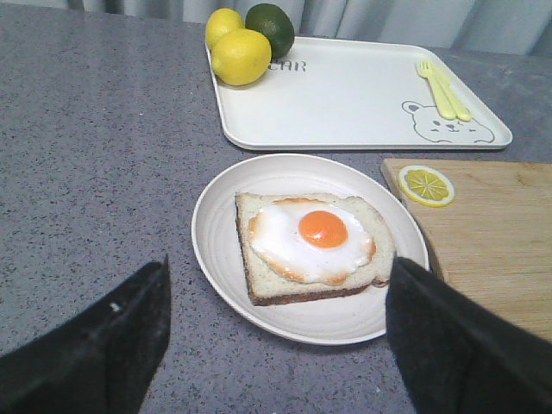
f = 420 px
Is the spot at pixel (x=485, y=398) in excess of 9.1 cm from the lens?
nope

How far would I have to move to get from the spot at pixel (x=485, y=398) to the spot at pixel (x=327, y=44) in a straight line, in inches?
roughly 25.9 in

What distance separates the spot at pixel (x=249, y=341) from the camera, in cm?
Depth: 29.6 cm.

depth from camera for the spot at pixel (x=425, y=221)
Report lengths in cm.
It's about 40.3 cm away.

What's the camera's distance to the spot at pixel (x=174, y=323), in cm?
Depth: 29.5 cm.

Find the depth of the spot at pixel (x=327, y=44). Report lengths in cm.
Approximately 67.3 cm.

